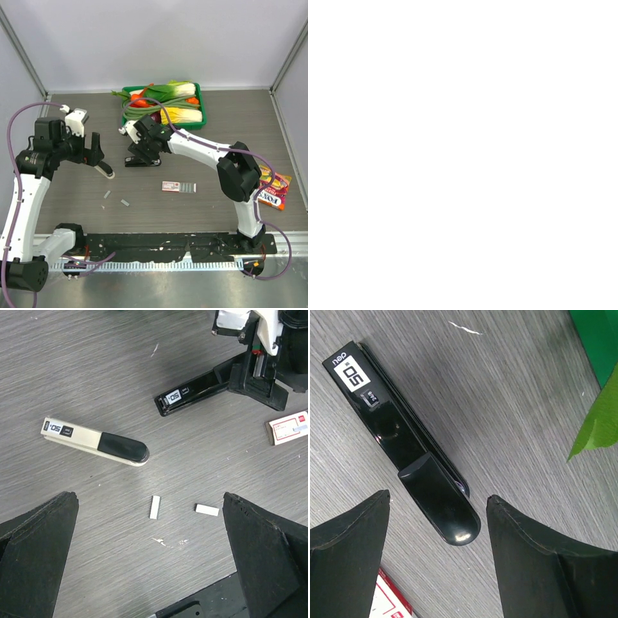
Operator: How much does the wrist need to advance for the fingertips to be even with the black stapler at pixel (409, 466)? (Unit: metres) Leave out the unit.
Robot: 0.017
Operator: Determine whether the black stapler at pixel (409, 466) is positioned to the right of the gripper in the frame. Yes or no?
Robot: no
